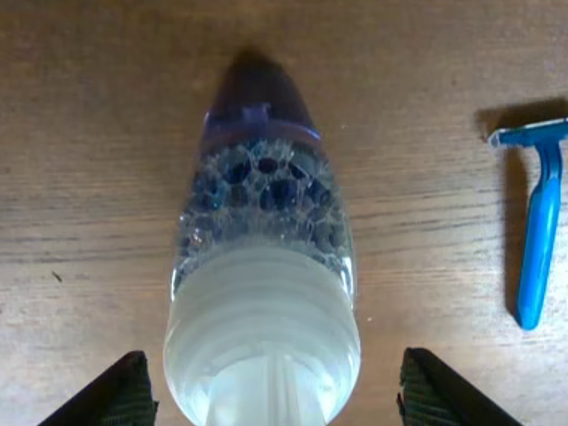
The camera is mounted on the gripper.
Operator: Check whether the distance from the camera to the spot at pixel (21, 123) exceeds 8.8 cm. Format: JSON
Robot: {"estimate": true}
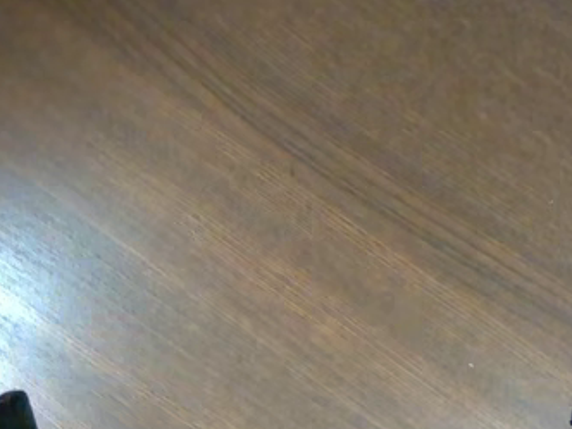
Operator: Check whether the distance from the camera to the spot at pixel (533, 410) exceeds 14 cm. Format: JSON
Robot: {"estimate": true}
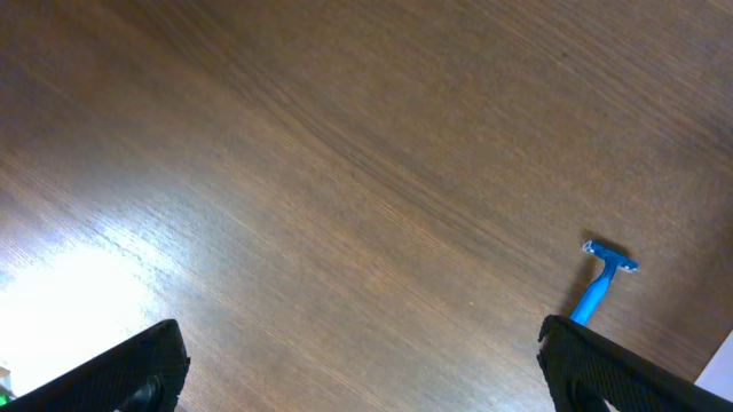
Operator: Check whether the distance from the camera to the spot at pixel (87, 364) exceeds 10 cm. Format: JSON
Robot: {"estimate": false}
